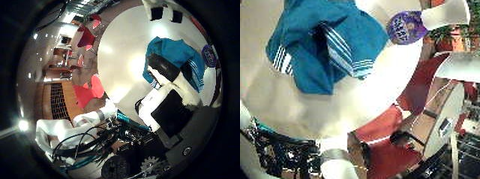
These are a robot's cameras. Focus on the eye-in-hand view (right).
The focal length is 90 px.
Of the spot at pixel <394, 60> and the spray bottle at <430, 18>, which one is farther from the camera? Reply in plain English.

I think the spot at pixel <394, 60>.

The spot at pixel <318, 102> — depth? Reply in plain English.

I'd estimate 27 cm.

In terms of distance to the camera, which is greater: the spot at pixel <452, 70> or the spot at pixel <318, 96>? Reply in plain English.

The spot at pixel <452, 70>, I'd say.

